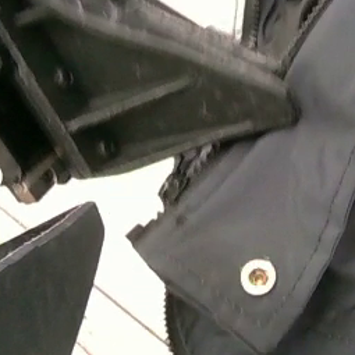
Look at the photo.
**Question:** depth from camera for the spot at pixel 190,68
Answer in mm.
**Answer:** The depth is 181mm.

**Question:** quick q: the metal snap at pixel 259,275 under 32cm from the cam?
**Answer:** yep

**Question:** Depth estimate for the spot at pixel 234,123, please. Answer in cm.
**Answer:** 18.8cm or so.

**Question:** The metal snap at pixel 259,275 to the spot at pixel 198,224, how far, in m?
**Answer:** Around 0.028m, point to point.

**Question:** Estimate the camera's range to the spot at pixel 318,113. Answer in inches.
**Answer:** The camera is 6.8in from the spot at pixel 318,113.

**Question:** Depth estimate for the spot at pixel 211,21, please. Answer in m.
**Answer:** Roughly 0.507m.

